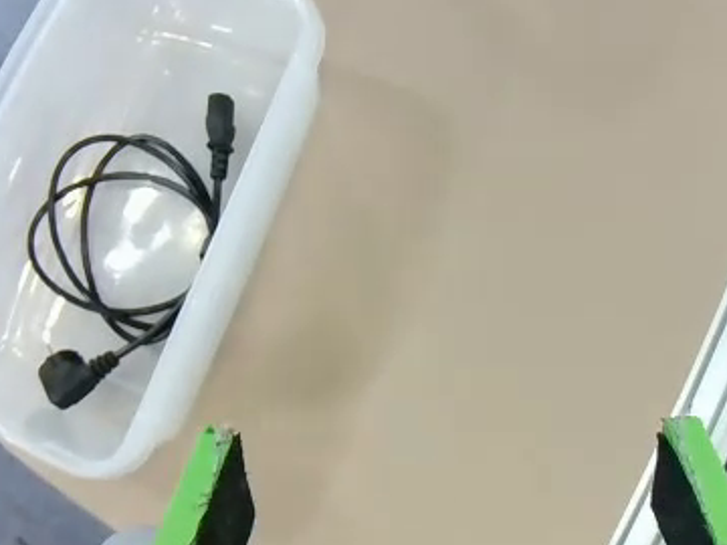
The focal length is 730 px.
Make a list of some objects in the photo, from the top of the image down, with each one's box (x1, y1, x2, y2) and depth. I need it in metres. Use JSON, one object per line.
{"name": "black power cord", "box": [28, 95, 234, 410], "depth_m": 0.450}
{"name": "coiled black cable", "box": [28, 133, 220, 359], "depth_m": 0.484}

